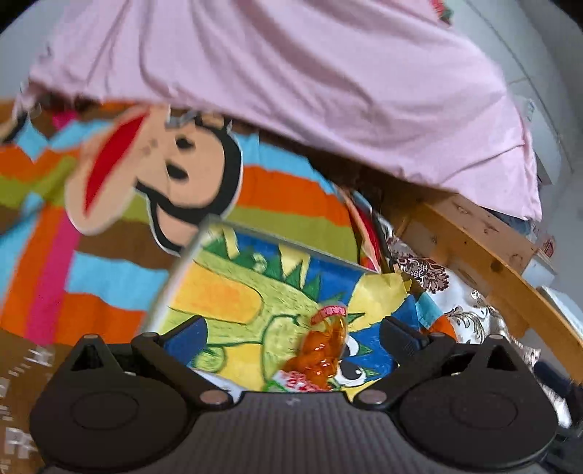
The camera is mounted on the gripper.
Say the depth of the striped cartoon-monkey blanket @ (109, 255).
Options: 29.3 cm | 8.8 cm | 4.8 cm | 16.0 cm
29.3 cm
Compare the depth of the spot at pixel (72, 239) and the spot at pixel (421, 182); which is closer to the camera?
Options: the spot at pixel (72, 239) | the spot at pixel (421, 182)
the spot at pixel (72, 239)
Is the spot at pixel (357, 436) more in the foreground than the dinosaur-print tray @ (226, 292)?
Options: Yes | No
Yes
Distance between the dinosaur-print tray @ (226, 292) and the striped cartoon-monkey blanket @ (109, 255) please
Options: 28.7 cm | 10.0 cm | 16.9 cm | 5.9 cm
16.9 cm
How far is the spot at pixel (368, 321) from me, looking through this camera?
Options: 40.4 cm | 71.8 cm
40.4 cm
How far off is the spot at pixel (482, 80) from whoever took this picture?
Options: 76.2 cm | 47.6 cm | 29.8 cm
47.6 cm
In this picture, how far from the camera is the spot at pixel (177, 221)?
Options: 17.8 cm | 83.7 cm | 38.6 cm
38.6 cm
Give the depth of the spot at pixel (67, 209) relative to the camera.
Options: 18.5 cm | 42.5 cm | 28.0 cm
28.0 cm
